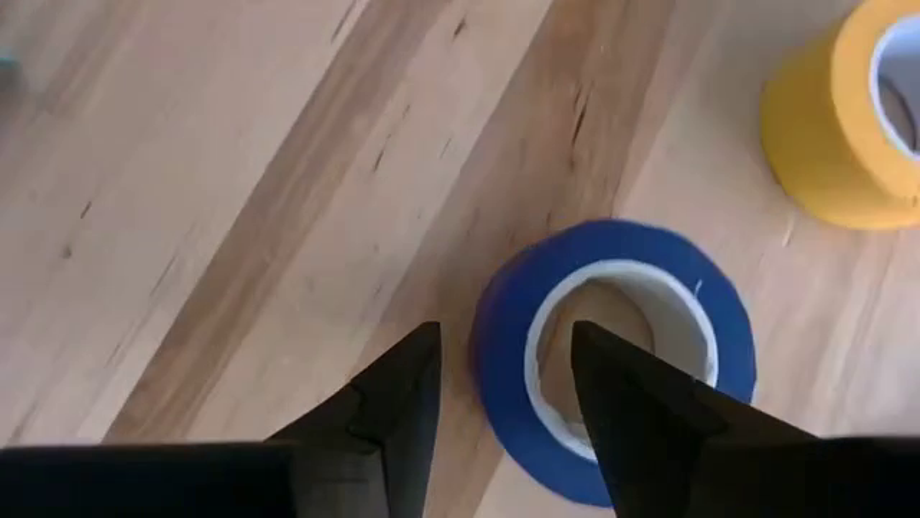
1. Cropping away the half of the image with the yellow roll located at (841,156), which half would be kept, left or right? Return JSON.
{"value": "left"}
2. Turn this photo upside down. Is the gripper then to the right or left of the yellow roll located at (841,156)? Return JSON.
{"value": "right"}
